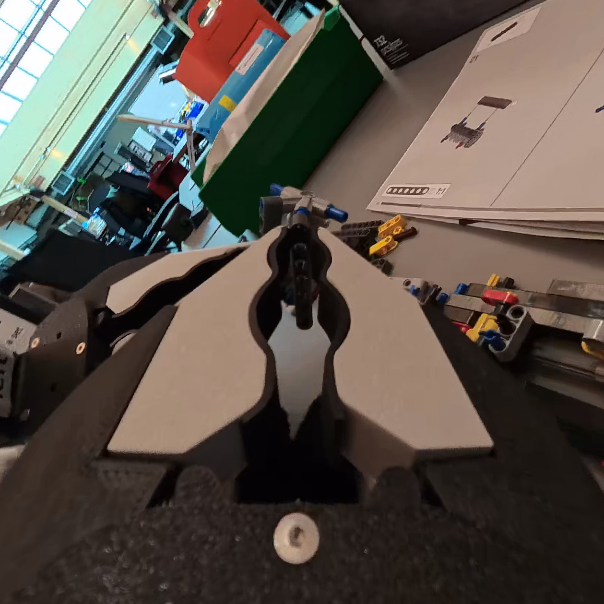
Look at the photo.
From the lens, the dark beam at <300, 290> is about 15 centimeters away.
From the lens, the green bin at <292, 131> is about 46 centimeters away.
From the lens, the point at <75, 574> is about 5 centimeters away.
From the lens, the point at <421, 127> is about 34 centimeters away.
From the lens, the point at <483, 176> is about 24 centimeters away.
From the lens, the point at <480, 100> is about 29 centimeters away.
